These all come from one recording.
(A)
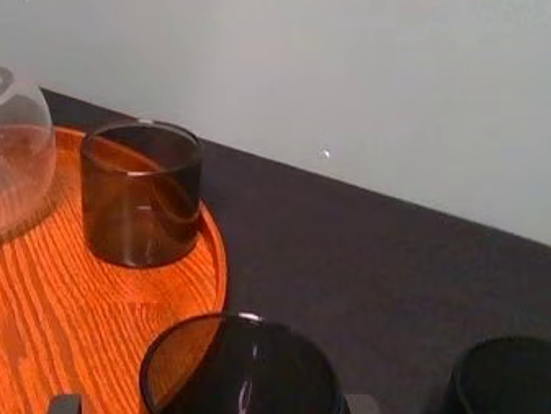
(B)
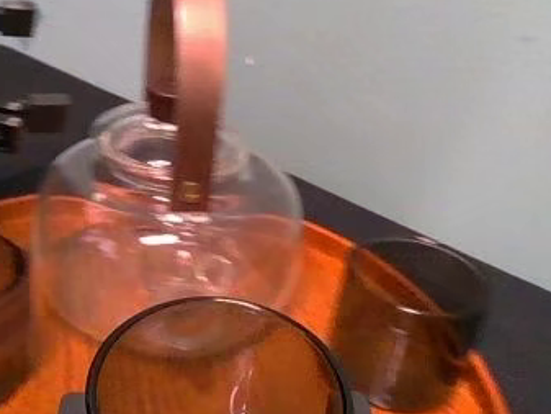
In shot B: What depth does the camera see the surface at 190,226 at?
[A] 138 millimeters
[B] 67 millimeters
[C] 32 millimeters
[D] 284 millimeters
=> [D] 284 millimeters
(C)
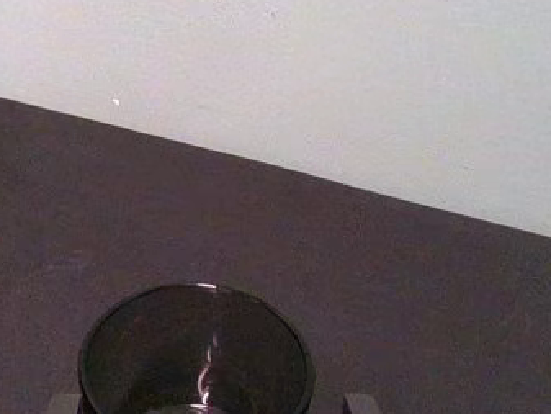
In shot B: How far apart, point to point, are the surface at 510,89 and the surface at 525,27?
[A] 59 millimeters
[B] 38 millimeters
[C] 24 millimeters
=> [B] 38 millimeters
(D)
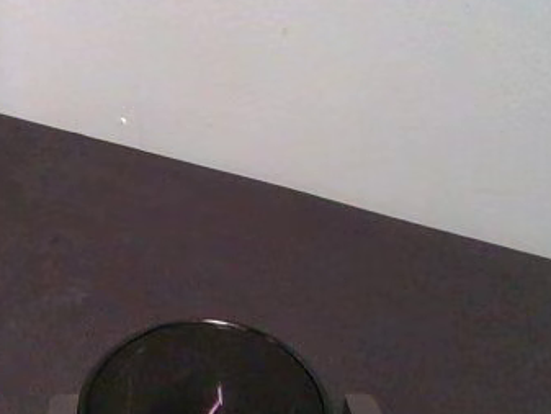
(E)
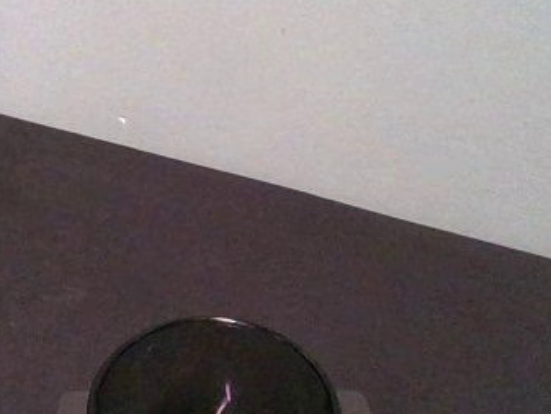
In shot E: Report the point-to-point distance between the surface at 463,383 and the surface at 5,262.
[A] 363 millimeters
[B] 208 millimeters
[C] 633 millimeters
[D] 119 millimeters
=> [B] 208 millimeters
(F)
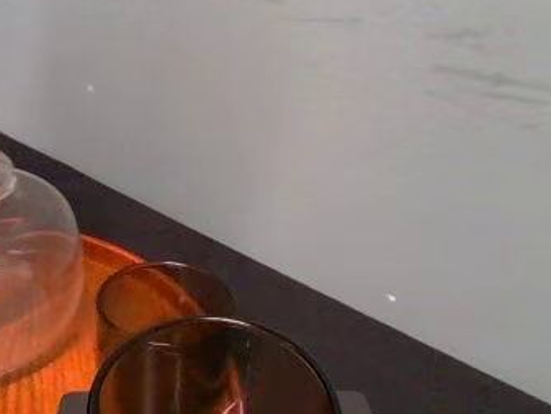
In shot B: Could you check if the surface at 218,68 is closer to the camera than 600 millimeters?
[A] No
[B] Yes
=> [B] Yes
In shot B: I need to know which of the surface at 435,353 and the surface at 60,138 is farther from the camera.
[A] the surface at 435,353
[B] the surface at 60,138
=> [B] the surface at 60,138
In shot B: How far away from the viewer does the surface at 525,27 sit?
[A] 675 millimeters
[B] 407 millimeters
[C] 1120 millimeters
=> [B] 407 millimeters
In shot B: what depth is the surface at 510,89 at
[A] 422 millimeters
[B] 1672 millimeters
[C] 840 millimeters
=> [A] 422 millimeters
